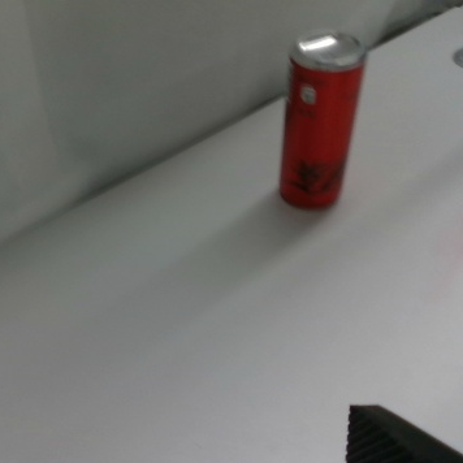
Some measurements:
Along whichever side is longest, how long is the can?
A) 15.5 in
B) 10.8 in
C) 7.6 in
D) 5.3 in
D
